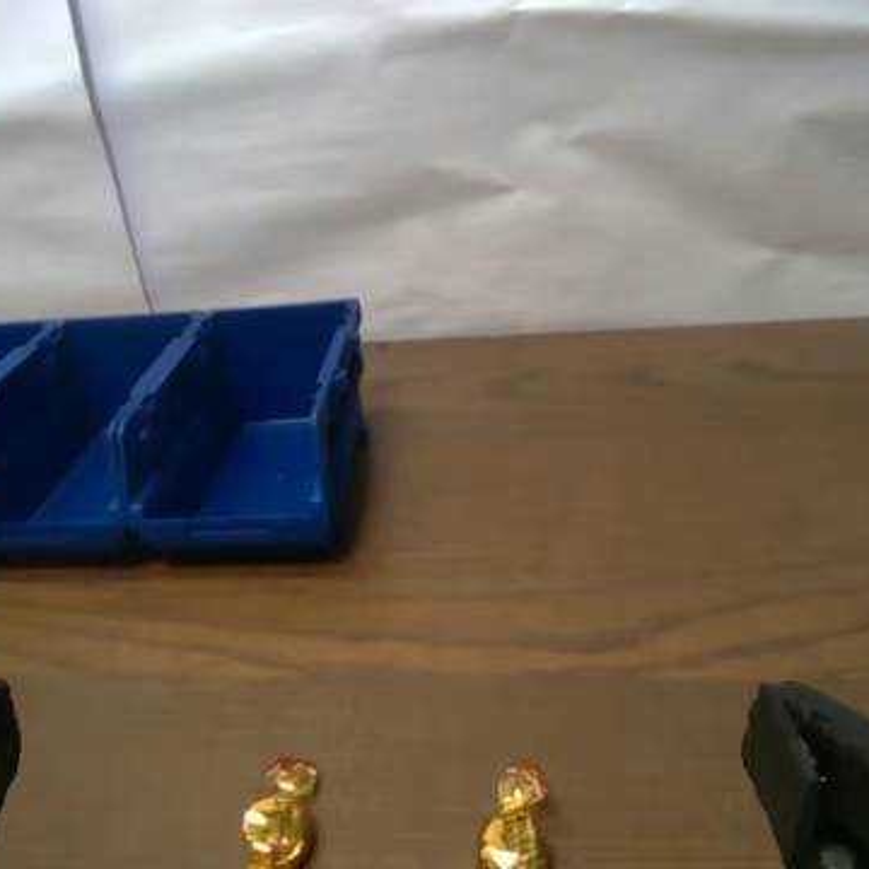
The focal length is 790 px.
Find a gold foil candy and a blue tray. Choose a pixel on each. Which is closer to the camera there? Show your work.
Gold foil candy: at (278, 819), depth ≈ 26.2 cm
Blue tray: at (225, 409), depth ≈ 49.2 cm
Comparison: 26.2 < 49.2
Answer: gold foil candy
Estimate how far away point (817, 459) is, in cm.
42.6
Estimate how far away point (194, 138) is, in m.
0.55
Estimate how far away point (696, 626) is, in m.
0.33
